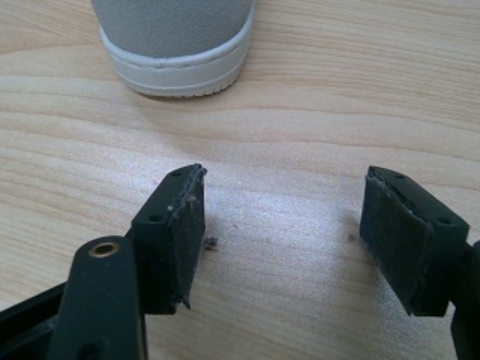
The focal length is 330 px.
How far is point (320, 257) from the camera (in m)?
0.103
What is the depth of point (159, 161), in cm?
12.0
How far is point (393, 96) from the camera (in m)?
0.137
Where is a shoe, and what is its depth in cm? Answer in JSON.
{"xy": [174, 41], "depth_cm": 11.0}
